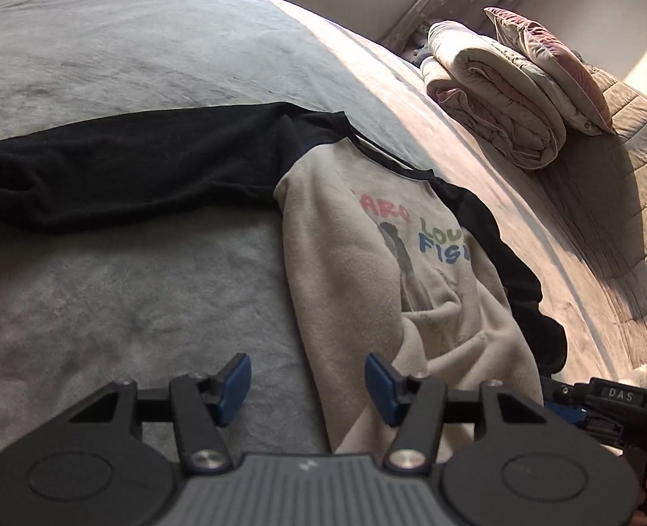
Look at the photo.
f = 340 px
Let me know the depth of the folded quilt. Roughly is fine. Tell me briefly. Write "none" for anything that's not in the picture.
Looks like 893 mm.
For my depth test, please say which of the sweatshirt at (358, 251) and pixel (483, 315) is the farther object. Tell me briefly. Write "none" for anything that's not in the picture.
That's pixel (483, 315).
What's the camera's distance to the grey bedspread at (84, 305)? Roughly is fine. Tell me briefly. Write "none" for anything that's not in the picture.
About 140 mm from the camera.
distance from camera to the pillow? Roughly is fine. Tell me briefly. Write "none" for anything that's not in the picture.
The camera is 728 mm from the pillow.
